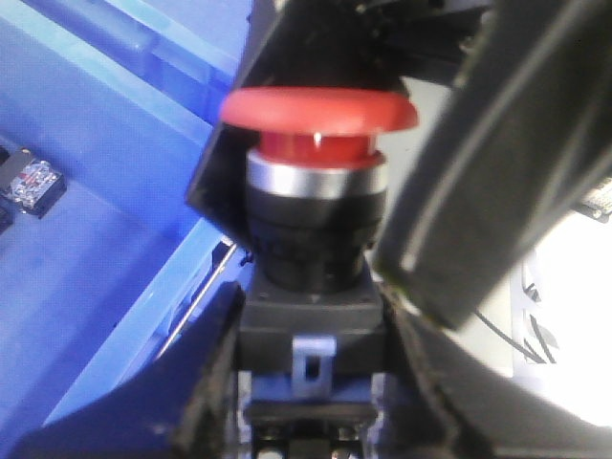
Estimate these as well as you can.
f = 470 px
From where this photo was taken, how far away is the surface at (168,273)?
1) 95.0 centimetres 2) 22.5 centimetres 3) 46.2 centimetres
2)

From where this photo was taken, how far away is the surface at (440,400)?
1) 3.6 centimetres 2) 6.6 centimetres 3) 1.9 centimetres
2)

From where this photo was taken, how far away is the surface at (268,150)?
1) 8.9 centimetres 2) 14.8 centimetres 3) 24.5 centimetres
1)

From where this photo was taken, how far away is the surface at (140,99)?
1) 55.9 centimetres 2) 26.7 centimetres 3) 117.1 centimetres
2)

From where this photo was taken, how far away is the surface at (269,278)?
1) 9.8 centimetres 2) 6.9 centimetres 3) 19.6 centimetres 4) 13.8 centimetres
1)

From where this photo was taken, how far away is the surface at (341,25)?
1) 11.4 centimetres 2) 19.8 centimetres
1)

